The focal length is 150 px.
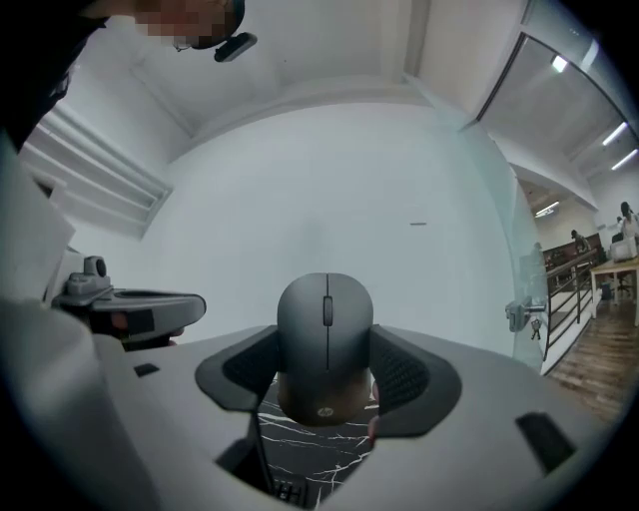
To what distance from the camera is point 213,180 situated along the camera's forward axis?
89.1 cm

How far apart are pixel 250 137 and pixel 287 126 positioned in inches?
11.95

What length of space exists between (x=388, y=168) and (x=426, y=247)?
1.520 ft

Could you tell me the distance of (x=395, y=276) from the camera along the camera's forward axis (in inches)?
24.06

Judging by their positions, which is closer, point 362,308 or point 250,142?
point 362,308

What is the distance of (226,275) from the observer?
28.60 inches

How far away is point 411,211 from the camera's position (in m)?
0.657

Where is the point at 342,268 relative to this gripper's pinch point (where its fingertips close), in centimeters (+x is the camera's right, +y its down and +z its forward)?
(10.1, 1.6, 54.5)

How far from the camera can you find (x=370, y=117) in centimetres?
82.1

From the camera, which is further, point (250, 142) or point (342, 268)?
point (250, 142)

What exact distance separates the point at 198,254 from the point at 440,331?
1.371m

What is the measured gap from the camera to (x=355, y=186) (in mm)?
721

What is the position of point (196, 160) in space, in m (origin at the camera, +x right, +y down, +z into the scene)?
(-1.139, -0.848, 1.004)

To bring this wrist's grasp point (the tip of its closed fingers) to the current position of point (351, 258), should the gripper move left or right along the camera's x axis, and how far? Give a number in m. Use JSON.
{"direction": "right", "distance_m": 0.141}

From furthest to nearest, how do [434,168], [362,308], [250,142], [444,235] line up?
[250,142], [434,168], [444,235], [362,308]

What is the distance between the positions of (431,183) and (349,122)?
26.50 inches

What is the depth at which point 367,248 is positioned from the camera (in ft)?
2.144

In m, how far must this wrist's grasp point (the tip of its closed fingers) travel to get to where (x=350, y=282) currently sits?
0.044

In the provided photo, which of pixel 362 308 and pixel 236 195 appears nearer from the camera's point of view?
pixel 362 308

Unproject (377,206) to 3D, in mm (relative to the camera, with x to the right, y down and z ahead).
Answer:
(272, -228, 685)

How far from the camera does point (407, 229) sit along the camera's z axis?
2.112 feet

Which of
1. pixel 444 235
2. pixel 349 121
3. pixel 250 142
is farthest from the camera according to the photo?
pixel 250 142

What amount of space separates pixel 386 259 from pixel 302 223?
0.430 metres

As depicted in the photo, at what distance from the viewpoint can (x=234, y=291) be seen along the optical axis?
0.703m

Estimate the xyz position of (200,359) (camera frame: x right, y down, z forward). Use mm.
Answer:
(-45, 39, 39)

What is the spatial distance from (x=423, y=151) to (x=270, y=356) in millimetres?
1145

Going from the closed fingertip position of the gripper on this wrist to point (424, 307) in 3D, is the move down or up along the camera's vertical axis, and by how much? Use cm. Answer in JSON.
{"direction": "down", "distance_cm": 18.6}
